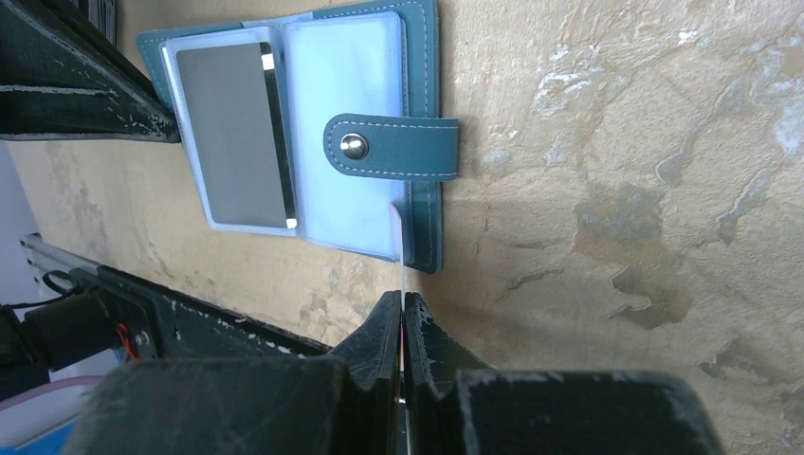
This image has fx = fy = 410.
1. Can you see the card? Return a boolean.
true
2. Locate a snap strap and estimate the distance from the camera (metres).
(389, 146), 0.148 metres
